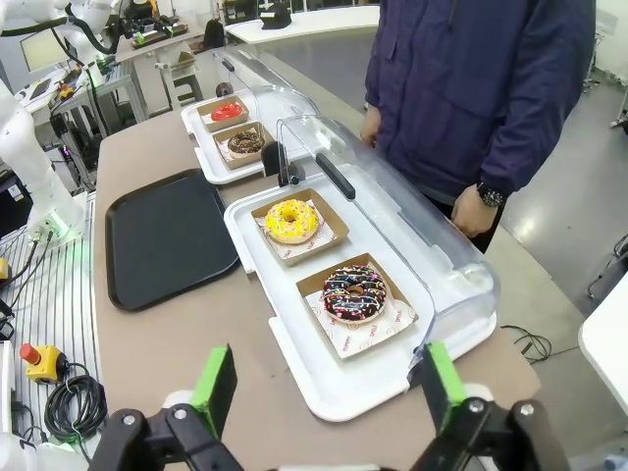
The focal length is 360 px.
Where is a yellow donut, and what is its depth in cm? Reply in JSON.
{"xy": [290, 220], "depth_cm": 64.2}
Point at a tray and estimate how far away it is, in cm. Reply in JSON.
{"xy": [169, 245], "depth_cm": 68.6}
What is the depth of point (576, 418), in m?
1.011
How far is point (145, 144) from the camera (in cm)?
102.9
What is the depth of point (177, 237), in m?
0.699
